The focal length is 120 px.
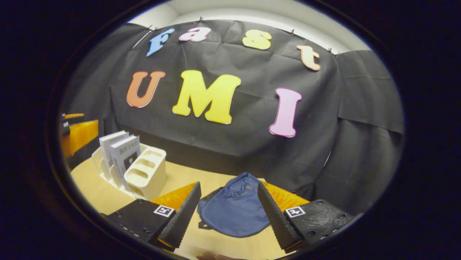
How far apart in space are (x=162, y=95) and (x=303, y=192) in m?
1.126

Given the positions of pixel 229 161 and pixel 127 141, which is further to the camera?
pixel 229 161

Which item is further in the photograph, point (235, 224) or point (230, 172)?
point (230, 172)

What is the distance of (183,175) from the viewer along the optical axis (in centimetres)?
54.7

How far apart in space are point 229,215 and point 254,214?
0.092 metres

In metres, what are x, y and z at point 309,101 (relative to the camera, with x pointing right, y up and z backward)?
(0.528, 0.290, -0.606)

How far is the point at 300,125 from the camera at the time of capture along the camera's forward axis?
62.1 cm

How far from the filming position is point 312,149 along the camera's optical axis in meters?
0.644

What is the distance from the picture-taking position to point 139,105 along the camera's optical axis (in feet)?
1.829

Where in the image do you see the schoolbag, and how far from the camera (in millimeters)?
(234, 209), 361 millimeters

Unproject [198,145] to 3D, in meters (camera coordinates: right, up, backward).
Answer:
(-0.144, -0.024, -0.576)

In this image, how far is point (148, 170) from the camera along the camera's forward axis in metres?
0.315

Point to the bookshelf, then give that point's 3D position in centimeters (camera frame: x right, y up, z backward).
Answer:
[146, 173], at (-26.5, -11.8, -30.1)

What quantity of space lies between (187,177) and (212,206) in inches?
9.34

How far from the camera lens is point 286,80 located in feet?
1.934

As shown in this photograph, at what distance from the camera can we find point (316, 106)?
2.002ft

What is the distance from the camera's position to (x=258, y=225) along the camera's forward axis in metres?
0.286

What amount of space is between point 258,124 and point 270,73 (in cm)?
37.8
